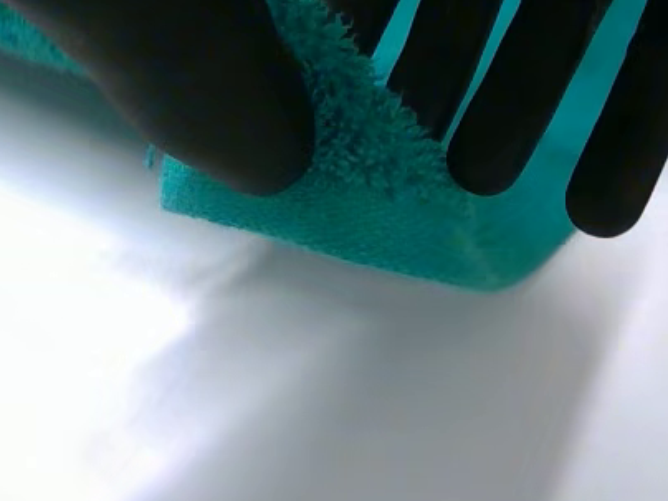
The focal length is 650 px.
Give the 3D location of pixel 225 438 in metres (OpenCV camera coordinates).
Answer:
(-0.021, 0.037, 0.134)

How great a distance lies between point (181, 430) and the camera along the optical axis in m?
0.133

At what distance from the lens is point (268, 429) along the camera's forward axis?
137 millimetres

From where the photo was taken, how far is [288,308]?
0.159 m

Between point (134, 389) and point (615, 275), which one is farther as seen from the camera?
point (615, 275)

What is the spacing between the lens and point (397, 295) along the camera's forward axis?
17.0 cm

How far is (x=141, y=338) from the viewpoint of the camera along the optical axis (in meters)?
0.145

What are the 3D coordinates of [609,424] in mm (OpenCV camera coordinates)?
(68, 43, 157)

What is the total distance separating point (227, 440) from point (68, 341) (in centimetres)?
3.9

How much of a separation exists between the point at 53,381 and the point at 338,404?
0.057m

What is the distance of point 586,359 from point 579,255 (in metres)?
0.043

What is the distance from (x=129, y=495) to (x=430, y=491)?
5.8 cm

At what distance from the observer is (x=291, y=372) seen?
14.7 centimetres

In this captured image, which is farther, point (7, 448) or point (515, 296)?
point (515, 296)

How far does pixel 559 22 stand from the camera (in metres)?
0.120

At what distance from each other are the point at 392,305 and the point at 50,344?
7.7cm

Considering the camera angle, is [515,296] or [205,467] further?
[515,296]

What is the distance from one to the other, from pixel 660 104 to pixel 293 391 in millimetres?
94

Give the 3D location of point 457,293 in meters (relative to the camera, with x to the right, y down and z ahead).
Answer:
(0.033, 0.011, 0.175)

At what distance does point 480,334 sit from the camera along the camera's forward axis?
16.6 centimetres

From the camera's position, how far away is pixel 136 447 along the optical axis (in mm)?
129
